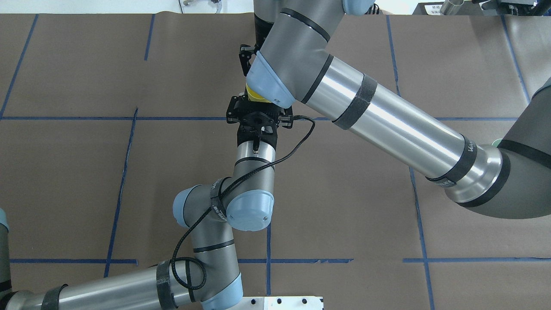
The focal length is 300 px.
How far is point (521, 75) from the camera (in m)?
0.963
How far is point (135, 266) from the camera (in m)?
0.753
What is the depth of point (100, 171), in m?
0.833
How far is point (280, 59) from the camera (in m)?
0.380
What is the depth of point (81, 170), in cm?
83.1
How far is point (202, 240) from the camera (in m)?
0.529
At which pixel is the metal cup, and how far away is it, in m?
(450, 7), 1.077 m
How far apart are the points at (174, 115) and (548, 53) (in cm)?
122.1
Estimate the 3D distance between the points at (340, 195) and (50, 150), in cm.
82.7
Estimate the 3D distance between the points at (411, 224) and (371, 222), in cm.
10.4
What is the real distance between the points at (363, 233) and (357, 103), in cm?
49.5
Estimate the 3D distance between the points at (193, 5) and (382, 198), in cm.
102.0
